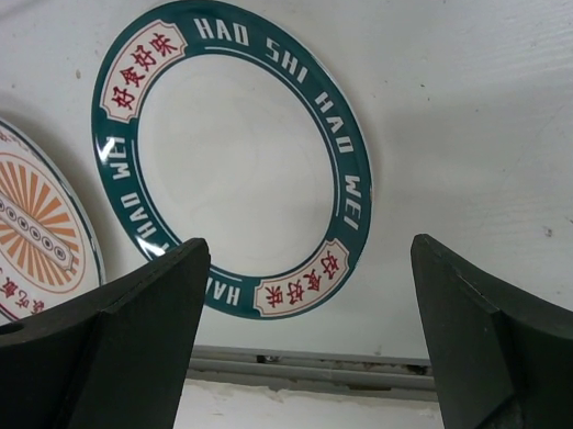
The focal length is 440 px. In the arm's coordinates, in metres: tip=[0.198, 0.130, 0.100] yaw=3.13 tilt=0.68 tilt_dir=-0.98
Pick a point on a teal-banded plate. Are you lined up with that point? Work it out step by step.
Teal-banded plate: pixel (235, 158)
Going straight down, the gripper lands at: (371, 187)
Gap right in the picture ≈ -0.084 m
Gap up in the picture ≈ 0.004 m
Picture right, in the arm's axes = (cos(yaw), sin(yaw)) = (cos(3.13), sin(3.13)) = (-1.000, 0.012)
Picture up, in the arm's axes = (-sin(yaw), cos(yaw)) = (-0.012, -1.000)
Move = gap right × picture right + gap up × picture up = -0.084 × (-1.000, 0.012) + 0.004 × (-0.012, -1.000) = (0.084, -0.005) m
Target = tip + move = (0.198, 0.130) + (0.084, -0.005) = (0.282, 0.125) m
Distance to move = √(0.084² + (-0.005)²) = 0.084 m
Lined up (within 0.02 m)? 0.084 ≥ 0.02, so no
